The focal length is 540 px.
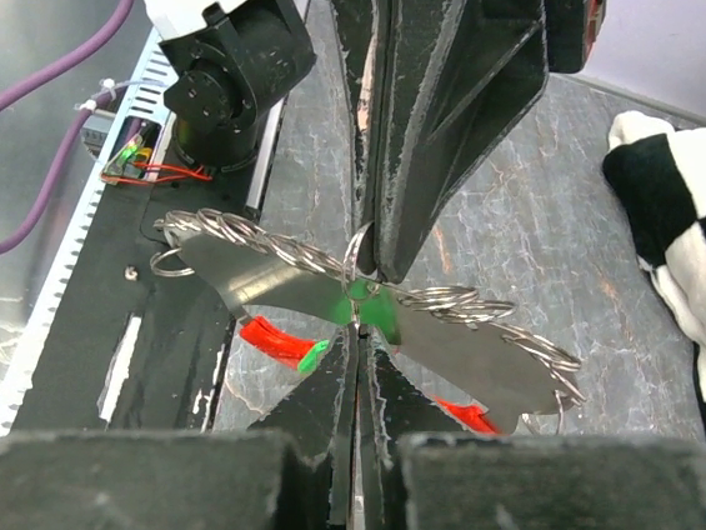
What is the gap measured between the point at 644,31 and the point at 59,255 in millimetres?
685

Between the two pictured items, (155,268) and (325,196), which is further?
(325,196)

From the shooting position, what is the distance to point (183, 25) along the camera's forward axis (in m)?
0.316

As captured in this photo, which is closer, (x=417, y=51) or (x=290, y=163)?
(x=417, y=51)

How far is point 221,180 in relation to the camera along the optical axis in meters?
0.439

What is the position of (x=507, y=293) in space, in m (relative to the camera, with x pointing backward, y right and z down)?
(-0.475, 0.138, 0.025)

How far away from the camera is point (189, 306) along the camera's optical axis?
39.2cm

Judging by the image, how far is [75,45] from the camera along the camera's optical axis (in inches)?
18.13

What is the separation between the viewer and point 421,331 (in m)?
0.156

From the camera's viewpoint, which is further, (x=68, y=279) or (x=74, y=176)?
(x=74, y=176)

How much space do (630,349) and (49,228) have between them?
49.3 centimetres

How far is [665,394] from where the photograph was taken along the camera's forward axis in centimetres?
47.5

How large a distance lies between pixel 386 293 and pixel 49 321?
11.79 inches

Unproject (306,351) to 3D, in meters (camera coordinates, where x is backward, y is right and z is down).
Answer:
(-0.210, -0.018, 0.034)

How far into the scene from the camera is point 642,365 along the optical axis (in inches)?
18.97

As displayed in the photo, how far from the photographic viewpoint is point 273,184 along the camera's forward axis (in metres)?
0.460

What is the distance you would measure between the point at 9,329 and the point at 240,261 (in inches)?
10.24

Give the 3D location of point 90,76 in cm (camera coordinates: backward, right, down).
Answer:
(-45.3, -21.7, -15.6)

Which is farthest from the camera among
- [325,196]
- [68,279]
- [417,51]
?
[325,196]

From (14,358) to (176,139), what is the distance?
193 mm

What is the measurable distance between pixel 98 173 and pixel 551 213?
40.8cm

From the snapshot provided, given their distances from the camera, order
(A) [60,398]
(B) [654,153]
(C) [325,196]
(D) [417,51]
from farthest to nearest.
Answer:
(B) [654,153], (C) [325,196], (A) [60,398], (D) [417,51]

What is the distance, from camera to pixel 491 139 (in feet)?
0.529
